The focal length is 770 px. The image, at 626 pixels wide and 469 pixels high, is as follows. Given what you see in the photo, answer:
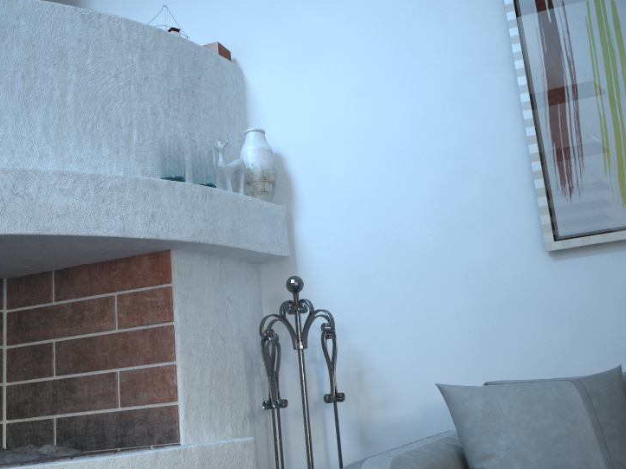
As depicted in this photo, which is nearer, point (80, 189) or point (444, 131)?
point (80, 189)

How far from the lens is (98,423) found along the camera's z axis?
114 inches

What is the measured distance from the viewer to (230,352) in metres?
3.06

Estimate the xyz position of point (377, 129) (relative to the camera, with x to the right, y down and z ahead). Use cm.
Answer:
(28, -45, 329)

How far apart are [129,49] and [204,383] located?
4.36ft

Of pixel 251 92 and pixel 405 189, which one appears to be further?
pixel 251 92

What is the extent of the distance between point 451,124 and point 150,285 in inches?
54.3

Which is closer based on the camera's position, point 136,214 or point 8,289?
point 136,214

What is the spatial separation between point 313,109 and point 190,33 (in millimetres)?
799

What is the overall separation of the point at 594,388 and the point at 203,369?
1456 millimetres

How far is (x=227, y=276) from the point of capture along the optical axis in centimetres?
314

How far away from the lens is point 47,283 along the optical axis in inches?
122

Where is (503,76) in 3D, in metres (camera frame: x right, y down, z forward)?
(0.78, -0.65, 3.12)

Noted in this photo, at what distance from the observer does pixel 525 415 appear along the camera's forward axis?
2.00 metres

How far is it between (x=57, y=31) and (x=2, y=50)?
0.21m

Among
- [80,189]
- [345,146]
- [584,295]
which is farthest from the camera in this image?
[345,146]

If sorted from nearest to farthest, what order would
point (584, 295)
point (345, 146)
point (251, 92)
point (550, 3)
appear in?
point (584, 295), point (550, 3), point (345, 146), point (251, 92)

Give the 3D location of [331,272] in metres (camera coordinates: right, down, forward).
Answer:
(0.08, 0.16, 3.26)

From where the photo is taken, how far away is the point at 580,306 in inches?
113

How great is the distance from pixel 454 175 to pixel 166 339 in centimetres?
131

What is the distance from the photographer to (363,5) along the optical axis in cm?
342

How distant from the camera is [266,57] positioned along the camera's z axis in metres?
3.56

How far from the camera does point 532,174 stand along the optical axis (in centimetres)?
301
